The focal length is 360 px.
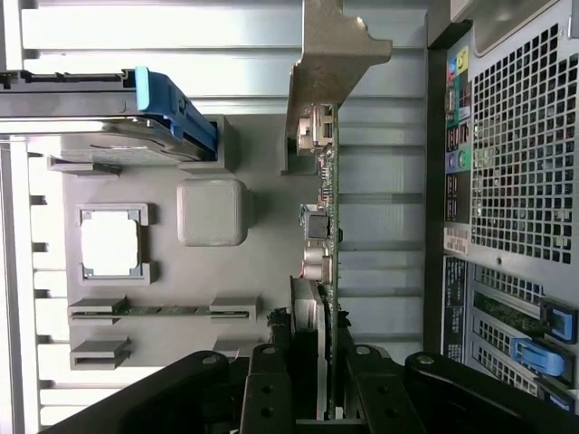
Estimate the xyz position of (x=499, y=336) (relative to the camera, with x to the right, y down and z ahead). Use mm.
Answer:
(144, 79, 240)

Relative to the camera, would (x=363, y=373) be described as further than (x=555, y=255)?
No

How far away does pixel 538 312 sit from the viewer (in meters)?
0.178

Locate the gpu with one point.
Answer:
(327, 217)

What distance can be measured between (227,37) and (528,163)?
0.237m

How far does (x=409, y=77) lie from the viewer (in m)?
0.289

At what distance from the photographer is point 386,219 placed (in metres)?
0.296

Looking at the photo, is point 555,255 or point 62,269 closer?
point 555,255

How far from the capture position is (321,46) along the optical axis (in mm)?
97

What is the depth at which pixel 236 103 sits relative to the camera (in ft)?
0.959

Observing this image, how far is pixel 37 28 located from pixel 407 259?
0.362m

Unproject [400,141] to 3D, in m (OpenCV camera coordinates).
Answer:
(0.092, -0.066, 0.292)

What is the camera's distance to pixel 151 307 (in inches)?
11.46

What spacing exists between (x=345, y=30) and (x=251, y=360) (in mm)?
97

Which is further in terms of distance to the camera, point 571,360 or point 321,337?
point 571,360

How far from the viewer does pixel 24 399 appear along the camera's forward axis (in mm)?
307

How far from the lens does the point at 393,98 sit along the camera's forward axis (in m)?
0.290

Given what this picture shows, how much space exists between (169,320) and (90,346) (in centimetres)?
6.4
